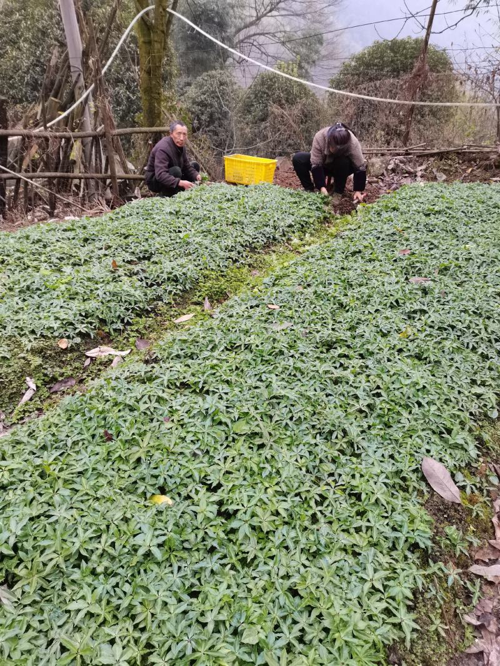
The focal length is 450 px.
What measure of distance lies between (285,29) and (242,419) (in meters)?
19.2

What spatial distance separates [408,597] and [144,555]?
1071mm

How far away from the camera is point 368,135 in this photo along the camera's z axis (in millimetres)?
11562

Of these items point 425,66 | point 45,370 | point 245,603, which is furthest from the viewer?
point 425,66

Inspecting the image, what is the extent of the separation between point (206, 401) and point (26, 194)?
5.36m

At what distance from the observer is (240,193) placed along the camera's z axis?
6469 mm

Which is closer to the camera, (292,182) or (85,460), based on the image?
(85,460)

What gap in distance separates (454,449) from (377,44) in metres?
13.8

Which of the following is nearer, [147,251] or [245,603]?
[245,603]

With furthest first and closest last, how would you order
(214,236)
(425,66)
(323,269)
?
(425,66)
(214,236)
(323,269)

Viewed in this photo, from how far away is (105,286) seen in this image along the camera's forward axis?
12.6 ft

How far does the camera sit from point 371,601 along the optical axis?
173cm

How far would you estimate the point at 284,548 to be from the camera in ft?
6.21

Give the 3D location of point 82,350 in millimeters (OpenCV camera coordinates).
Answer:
(-1276, 134, 3432)

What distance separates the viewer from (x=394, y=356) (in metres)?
2.97

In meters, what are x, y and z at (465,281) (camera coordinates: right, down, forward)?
(1.88, -0.45, 3.92)

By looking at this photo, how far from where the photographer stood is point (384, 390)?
2.67 m

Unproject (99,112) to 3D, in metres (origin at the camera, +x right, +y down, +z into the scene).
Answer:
(-2.33, -3.42, 6.96)

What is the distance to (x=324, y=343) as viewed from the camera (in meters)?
3.15

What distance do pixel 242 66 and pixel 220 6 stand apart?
437cm

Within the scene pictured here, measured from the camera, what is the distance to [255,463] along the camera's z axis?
2.20 meters

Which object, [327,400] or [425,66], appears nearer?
[327,400]

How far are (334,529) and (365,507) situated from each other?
0.19 meters
